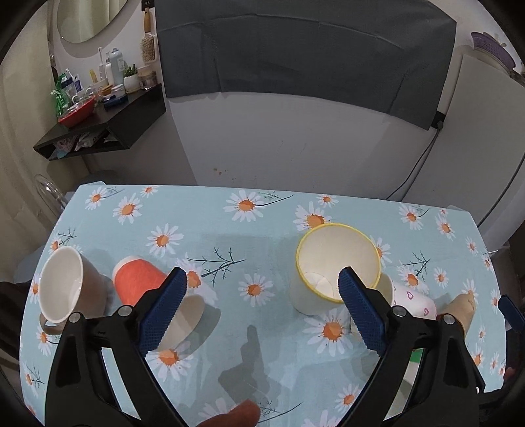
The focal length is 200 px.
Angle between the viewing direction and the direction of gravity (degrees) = 40
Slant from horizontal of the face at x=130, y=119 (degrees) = 88
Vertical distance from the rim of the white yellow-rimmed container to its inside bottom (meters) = 0.086
